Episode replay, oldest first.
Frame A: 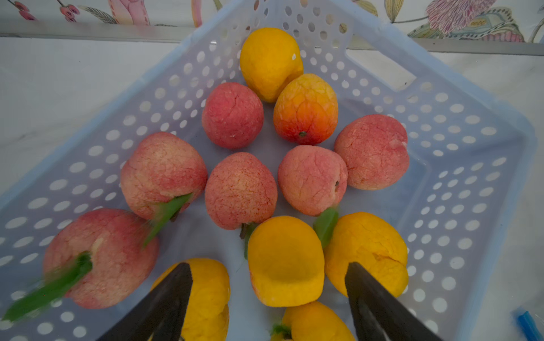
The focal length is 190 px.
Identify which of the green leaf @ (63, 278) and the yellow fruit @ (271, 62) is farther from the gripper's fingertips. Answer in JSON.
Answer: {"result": "yellow fruit"}
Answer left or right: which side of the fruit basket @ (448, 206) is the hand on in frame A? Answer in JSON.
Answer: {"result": "left"}
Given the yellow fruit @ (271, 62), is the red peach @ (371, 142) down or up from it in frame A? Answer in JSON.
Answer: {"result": "down"}
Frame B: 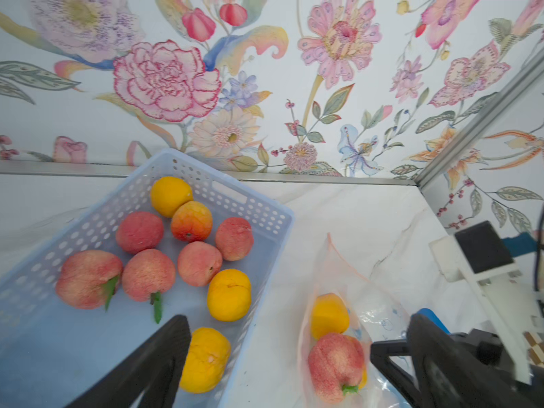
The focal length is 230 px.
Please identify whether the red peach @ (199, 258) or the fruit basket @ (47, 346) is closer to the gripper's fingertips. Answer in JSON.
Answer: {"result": "red peach"}
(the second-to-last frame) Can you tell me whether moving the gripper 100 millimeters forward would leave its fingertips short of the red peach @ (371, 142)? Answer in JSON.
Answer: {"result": false}
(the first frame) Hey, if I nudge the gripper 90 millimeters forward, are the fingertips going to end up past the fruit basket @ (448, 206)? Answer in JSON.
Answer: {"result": true}
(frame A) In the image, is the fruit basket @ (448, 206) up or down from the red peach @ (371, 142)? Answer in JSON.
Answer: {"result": "down"}
